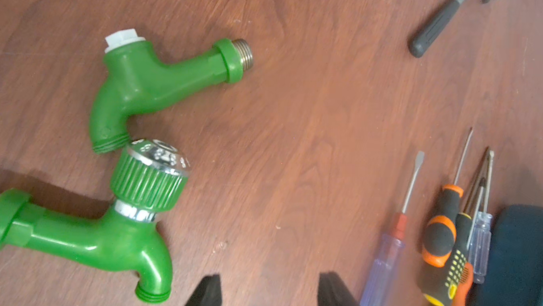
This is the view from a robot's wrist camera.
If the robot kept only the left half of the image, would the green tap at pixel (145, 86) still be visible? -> yes
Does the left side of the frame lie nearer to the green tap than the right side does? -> yes
